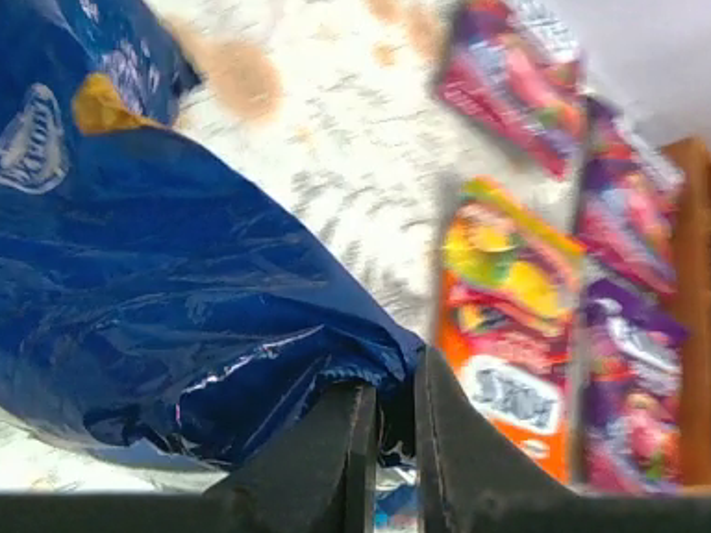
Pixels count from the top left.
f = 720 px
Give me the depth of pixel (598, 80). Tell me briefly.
It's about 70.7 cm away.

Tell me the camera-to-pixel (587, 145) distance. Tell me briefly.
About 61.2 cm.

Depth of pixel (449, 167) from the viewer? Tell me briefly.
Maybe 47.9 cm.

